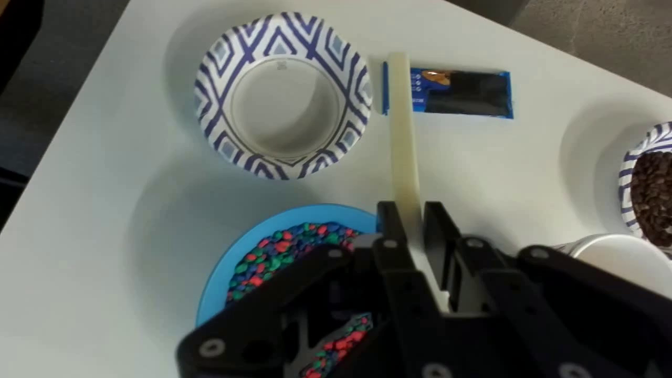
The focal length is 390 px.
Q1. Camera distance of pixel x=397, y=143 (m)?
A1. 0.182 m

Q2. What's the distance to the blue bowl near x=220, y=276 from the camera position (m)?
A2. 0.284 m

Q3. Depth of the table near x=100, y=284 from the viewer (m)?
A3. 0.324 m

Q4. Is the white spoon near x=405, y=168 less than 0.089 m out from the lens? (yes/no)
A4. No

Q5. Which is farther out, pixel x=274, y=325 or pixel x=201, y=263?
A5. Pixel x=201, y=263

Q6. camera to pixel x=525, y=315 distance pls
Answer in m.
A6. 0.087 m

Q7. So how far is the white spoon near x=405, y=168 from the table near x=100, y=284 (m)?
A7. 0.287 m

